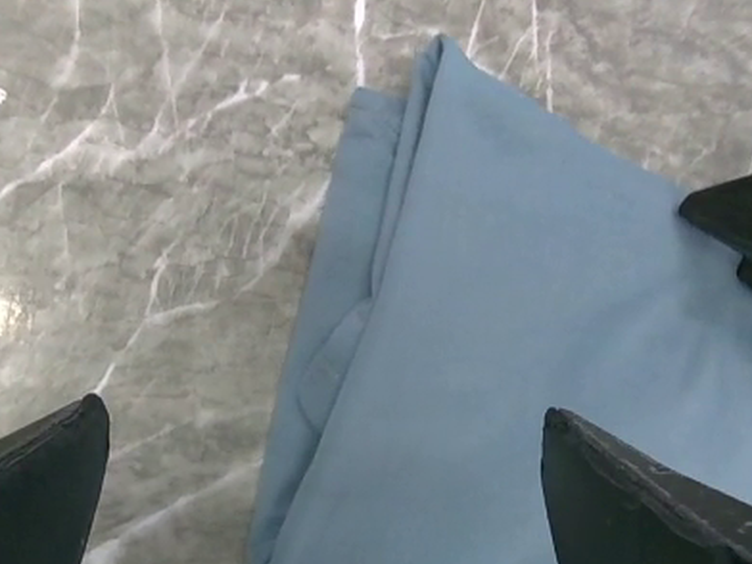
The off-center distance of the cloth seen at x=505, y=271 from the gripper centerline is 7.4 cm to the right.
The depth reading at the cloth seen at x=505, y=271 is 34.5 cm.
